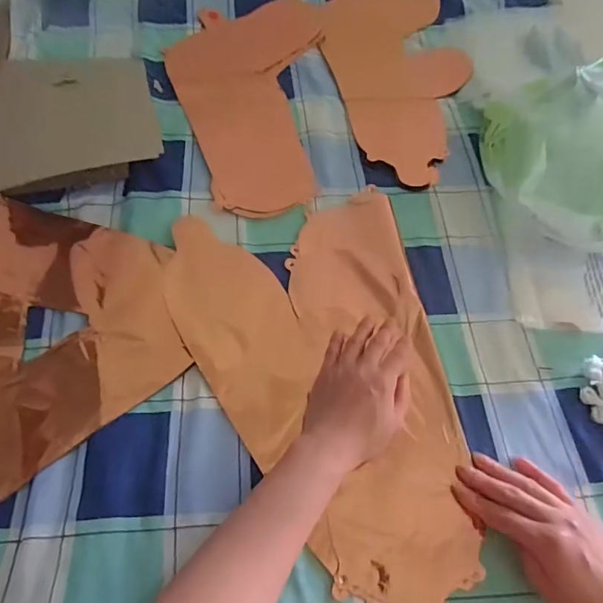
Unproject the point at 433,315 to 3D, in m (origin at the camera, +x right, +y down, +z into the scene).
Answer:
(0.137, 0.015, 0.493)

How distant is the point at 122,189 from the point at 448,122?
431mm

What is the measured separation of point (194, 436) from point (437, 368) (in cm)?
24.0

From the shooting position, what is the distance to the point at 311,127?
62.5 cm

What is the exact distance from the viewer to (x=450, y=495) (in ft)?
1.33

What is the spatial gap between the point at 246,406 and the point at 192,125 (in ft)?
1.25

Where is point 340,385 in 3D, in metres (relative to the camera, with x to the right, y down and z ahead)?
(0.035, 0.075, 0.417)

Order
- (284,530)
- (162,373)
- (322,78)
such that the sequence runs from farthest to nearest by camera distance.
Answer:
(322,78) → (162,373) → (284,530)

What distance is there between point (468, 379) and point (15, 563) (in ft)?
1.39

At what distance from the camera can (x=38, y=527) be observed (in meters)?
0.38

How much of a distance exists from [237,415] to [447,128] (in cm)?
46.6

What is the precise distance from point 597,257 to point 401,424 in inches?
12.26

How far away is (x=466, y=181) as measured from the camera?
0.59 meters

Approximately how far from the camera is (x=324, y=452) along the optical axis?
0.38 meters

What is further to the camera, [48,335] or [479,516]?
[48,335]

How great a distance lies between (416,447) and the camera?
16.74 inches

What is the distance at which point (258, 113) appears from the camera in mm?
642

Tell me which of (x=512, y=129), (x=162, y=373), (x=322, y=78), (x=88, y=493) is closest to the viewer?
(x=88, y=493)

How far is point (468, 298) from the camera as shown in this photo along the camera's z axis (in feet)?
1.67

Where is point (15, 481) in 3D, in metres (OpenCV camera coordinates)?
(-0.247, 0.156, 0.403)

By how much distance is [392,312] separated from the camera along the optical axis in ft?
1.62

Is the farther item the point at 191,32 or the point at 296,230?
the point at 191,32

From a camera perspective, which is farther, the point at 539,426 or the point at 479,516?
the point at 539,426
